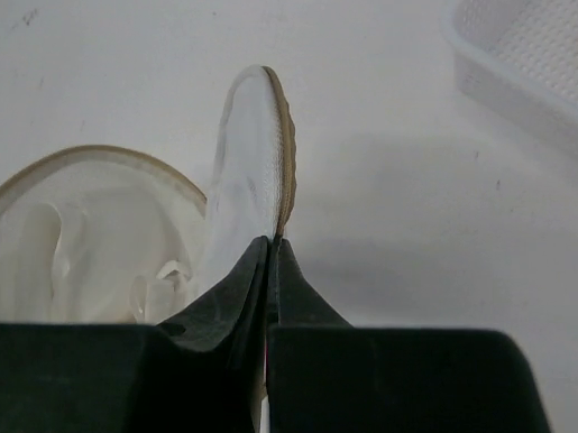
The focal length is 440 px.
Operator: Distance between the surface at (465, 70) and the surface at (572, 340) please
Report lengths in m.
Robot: 0.272 m
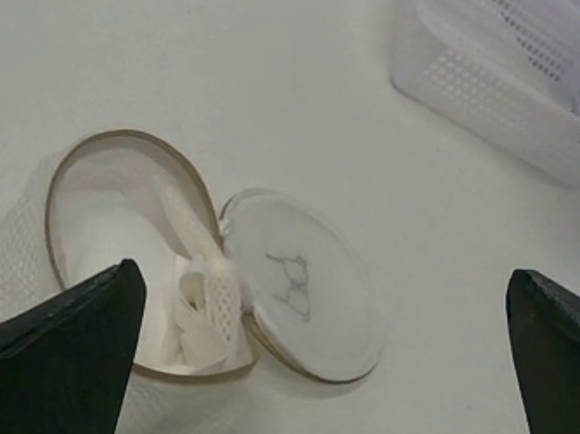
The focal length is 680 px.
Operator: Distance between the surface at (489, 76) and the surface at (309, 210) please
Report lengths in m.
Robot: 0.248 m
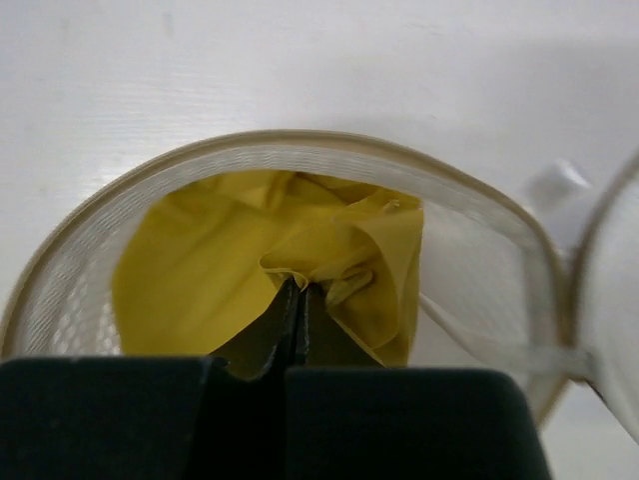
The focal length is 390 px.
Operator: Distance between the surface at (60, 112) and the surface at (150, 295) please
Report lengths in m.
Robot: 0.140 m
